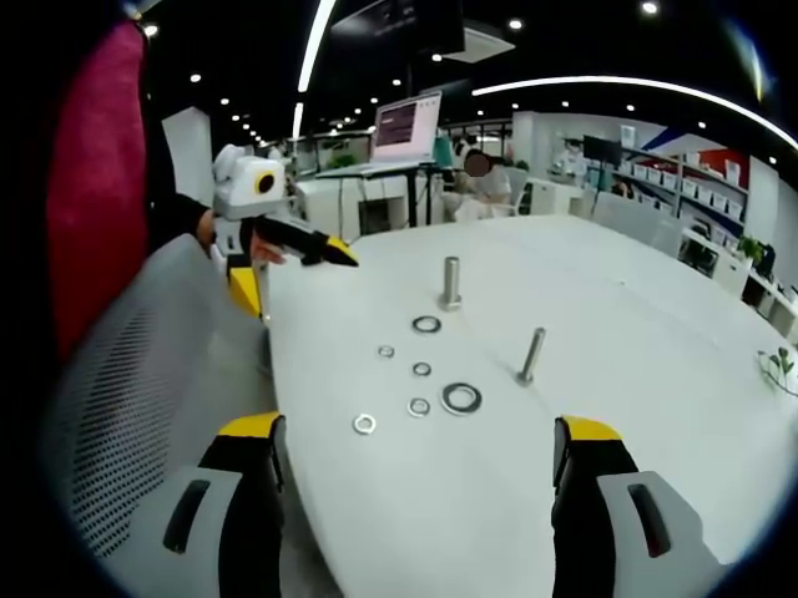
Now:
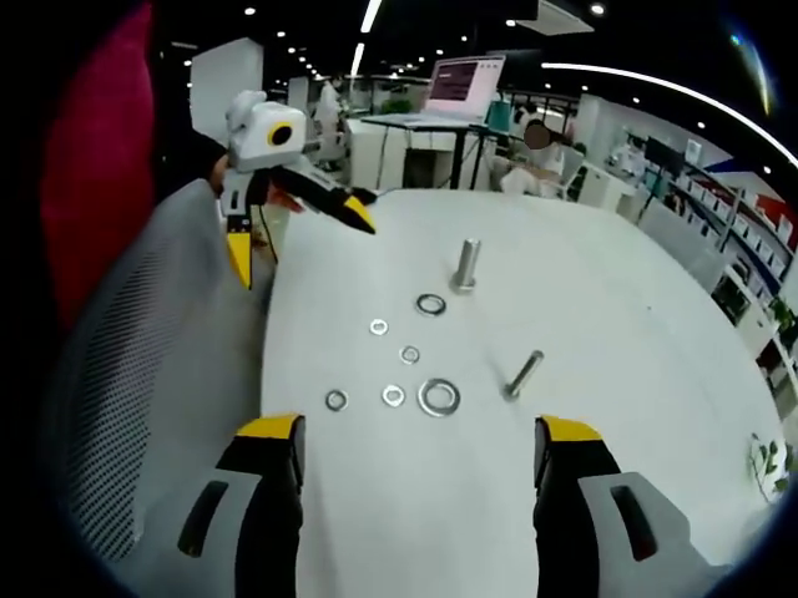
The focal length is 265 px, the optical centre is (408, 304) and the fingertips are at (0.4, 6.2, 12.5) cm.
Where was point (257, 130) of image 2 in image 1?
[245, 178]
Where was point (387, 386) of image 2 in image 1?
[409, 401]
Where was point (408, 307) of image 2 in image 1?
[406, 330]
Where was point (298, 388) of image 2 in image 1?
[323, 421]
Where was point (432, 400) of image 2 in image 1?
[455, 402]
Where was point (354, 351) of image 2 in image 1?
[368, 377]
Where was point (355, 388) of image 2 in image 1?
[379, 409]
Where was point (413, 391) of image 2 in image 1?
[435, 399]
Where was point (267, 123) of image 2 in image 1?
[253, 172]
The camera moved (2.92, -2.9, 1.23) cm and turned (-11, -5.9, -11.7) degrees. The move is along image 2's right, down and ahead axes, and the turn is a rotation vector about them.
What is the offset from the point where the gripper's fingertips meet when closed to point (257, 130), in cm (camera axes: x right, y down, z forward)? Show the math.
Same point in image 1: (245, 178)
Lens distortion: too large to triangulate
Estimated depth ≈ 17.2 cm
Right of the camera ≈ -13.7 cm
Down from the camera ≈ -15.8 cm
Offset = (right, down, depth) − fingertips = (-13.7, -15.8, 17.2) − (0.4, 6.2, 12.5) = (-14.1, -22.0, 4.7) cm
Between the fingers? no
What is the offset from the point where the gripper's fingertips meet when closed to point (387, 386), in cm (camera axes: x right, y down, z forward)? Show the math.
Same point in image 1: (409, 401)
Lens distortion: small
Corrected for the turn = (409, 401) rotated by (11, 5.9, 11.7) degrees = (422, 348)
Shift in y = 348 − 386 = -38 px
Pixels from centre = 348 − 304 = 44 px
Depth = (focal length × move down − pixels from centre × move ahead) ÷ shift = (265 × (-2.9) − 44 × 1.23) ÷ (-38) = (-768.5 − 54.12) ÷ (-38) = -822.62 ÷ (-38) = 21.6 cm
Right of the camera ≈ -1.8 cm
Down from the camera ≈ 7.0 cm
Offset = (right, down, depth) − fingertips = (-1.8, 7.0, 21.6) − (0.4, 6.2, 12.5) = (-2.2, 0.8, 9.1) cm
Between the fingers? no
